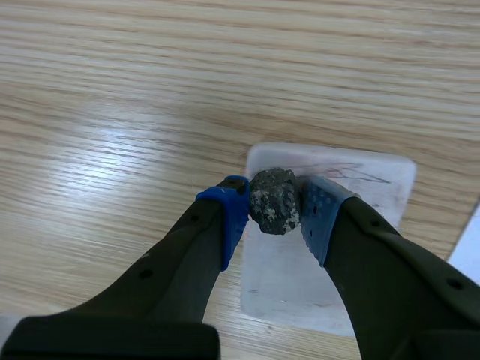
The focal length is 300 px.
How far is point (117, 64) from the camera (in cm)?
12.0
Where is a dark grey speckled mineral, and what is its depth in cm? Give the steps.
Position in the image: (274, 200)
Endpoints: (250, 201), (299, 201)
Apparent span = 299 − 250 = 49 px
True span ≈ 2.2 cm
Depth = focal length × true span / apparent span = 300 × 2.2 / 49 = 13.5 cm
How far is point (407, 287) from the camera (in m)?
0.07
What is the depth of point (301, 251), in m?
0.13
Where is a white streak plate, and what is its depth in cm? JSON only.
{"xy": [375, 187], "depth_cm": 11.8}
